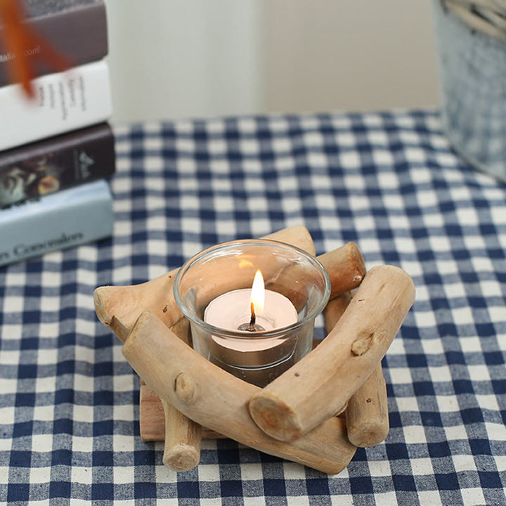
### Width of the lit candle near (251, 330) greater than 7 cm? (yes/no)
no

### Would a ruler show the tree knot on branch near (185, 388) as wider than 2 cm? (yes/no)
no

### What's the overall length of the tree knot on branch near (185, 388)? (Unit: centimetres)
~1.2 cm

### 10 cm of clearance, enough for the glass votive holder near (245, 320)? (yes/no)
yes

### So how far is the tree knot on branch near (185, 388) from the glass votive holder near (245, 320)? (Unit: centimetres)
~5.4 cm

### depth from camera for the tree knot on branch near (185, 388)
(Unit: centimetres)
~42.4 cm

